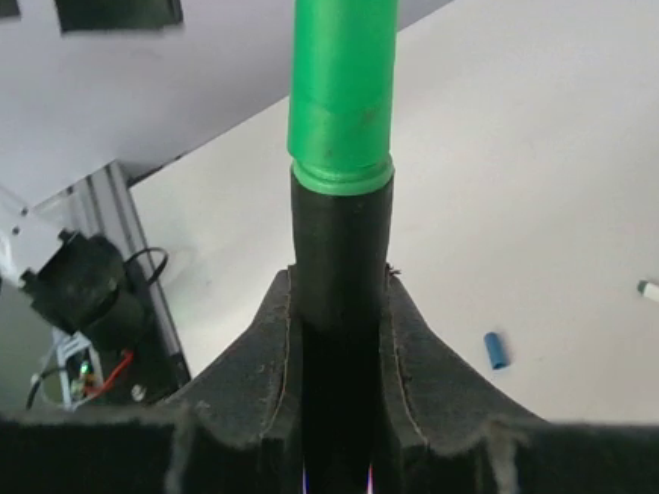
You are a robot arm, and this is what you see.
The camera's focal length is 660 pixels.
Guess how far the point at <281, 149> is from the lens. About 81.9 centimetres.
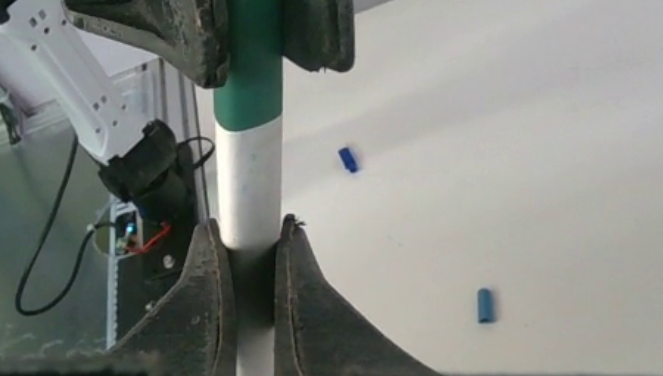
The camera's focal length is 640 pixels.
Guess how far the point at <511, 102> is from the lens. About 73.5 centimetres.
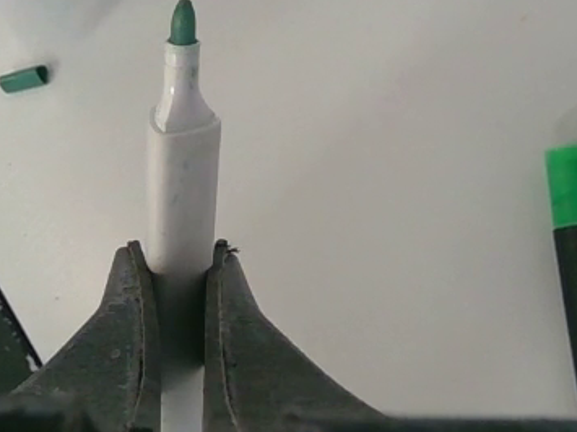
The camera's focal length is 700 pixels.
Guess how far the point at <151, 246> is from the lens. About 12.1 centimetres.
